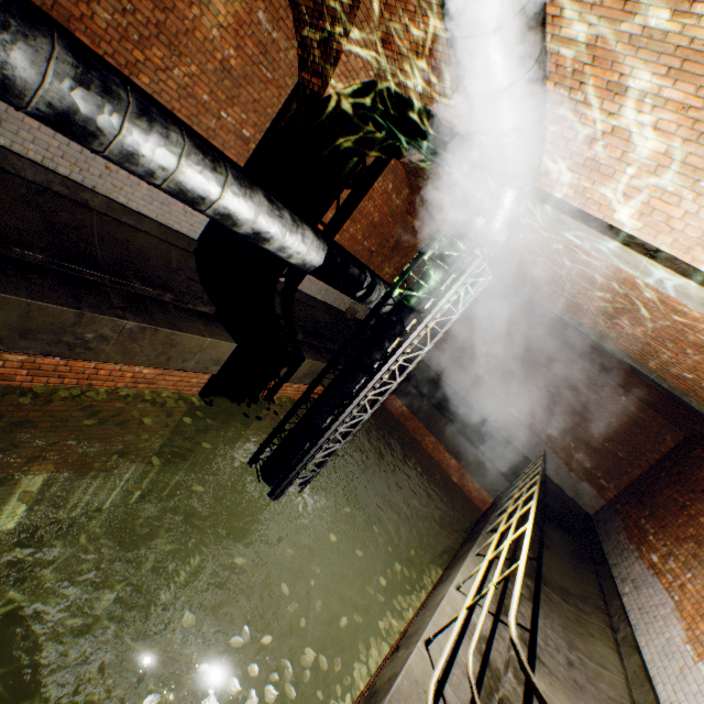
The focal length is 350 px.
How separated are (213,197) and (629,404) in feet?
44.1

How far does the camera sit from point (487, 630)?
4230 millimetres

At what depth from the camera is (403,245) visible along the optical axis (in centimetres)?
1061

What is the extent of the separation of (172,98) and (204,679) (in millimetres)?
9571

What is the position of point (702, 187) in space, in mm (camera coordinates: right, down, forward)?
(2910, -1366, 2924)

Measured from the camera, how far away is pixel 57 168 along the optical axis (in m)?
4.84

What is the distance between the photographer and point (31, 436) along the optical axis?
471 centimetres

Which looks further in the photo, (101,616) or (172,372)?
(101,616)

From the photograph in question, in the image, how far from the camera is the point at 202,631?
6934 mm

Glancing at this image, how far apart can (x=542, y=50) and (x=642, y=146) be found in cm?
121

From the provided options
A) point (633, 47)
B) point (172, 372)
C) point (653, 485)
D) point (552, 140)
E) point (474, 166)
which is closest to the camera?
point (633, 47)

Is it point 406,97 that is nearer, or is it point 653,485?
point 406,97

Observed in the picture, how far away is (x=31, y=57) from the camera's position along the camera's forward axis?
234 cm

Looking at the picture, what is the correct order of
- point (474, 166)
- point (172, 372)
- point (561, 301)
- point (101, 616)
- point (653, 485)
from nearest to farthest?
1. point (474, 166)
2. point (172, 372)
3. point (101, 616)
4. point (561, 301)
5. point (653, 485)

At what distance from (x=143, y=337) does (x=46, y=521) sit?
13.4 feet

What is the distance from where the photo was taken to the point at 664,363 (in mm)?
6961

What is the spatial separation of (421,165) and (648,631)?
8.63m

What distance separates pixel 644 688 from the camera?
169 inches

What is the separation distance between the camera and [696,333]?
549cm

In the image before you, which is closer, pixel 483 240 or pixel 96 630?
pixel 483 240

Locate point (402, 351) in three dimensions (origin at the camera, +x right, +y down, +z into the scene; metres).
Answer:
(0.66, -0.01, 4.67)

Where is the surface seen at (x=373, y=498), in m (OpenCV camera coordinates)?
(0.78, 5.37, 12.87)

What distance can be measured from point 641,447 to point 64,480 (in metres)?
14.9
